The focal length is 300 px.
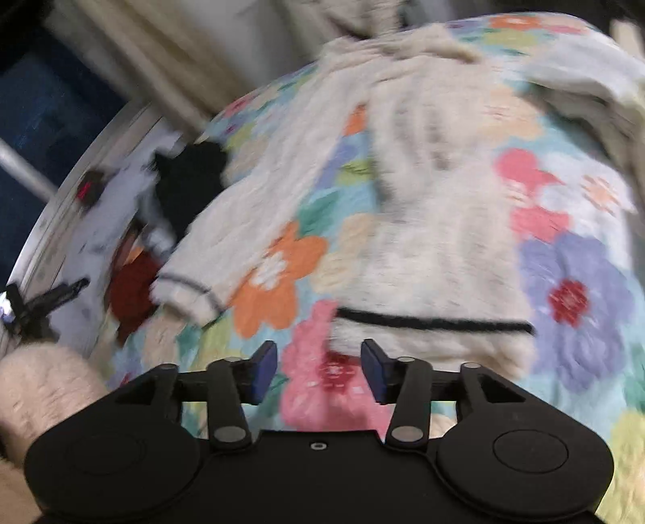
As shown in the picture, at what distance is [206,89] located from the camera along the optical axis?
1.220 m

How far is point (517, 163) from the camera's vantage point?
0.284m

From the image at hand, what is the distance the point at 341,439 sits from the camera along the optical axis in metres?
0.059

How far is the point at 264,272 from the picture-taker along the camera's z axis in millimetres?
422

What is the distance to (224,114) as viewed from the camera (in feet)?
3.063

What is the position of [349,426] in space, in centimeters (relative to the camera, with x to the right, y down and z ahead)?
(3.3, 13.0, 24.8)

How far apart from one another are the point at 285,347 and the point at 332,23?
47.34 inches

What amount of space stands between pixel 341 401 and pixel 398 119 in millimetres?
387

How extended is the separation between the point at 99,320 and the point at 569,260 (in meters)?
0.925

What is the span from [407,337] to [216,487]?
21.4 cm

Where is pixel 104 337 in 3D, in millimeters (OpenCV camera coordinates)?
(-546, 149, 651)

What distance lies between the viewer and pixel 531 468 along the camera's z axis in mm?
38

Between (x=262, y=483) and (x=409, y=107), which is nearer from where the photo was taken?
(x=262, y=483)

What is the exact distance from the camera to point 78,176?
0.961m

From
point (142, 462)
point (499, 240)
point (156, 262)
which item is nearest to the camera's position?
point (142, 462)

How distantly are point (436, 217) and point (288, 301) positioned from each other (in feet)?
0.652

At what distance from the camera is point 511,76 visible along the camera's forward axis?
33.5 cm

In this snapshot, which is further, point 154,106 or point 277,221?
point 154,106

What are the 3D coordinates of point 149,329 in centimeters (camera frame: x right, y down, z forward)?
(-32.1, 9.8, 53.4)

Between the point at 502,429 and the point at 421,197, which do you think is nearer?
the point at 502,429

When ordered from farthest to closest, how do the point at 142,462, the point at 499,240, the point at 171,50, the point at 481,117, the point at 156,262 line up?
1. the point at 171,50
2. the point at 156,262
3. the point at 481,117
4. the point at 499,240
5. the point at 142,462

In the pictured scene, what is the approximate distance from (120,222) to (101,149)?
0.583m

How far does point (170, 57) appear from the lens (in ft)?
3.409
